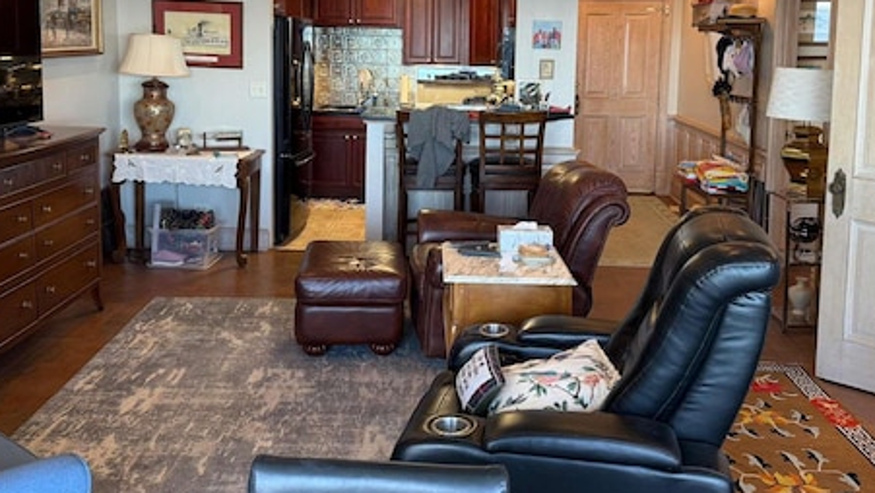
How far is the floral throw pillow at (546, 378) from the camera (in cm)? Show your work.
Edges: (503, 378), (620, 375)
Actual size ≈ 33.1 cm
Size in pixels = √((620 − 503)² + (378 − 375)²) = 117 px
Focal length ≈ 830 px
Depth = focal length × actual size ÷ size in pixels = 830 × 33.1 ÷ 117 = 234.8 cm
